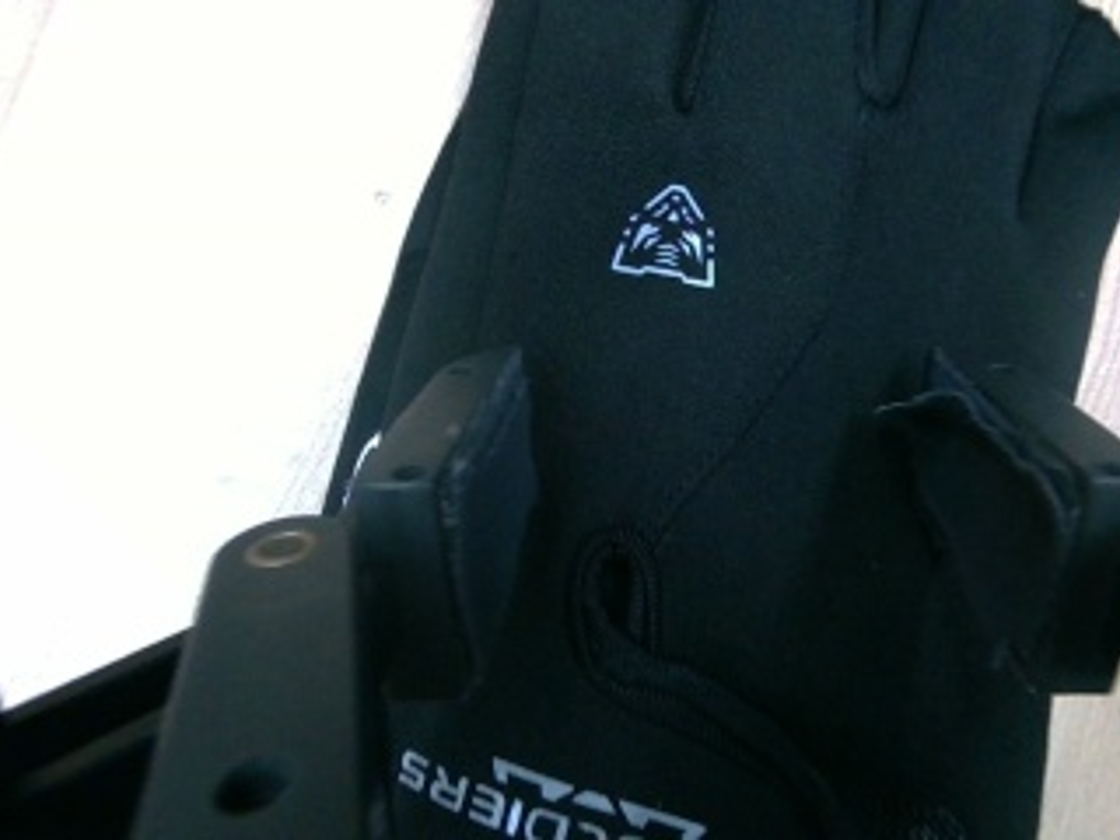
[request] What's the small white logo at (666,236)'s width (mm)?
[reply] About 11 mm, judging by the image.
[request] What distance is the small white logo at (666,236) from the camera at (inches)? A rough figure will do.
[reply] 4 in, roughly.
